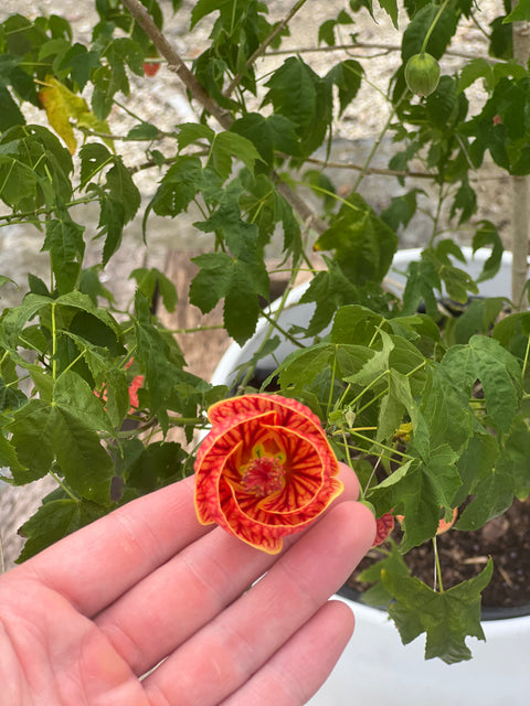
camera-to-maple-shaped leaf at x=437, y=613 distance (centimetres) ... 53
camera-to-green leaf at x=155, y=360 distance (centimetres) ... 49
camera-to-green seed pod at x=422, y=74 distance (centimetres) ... 52
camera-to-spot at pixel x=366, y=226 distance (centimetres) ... 61
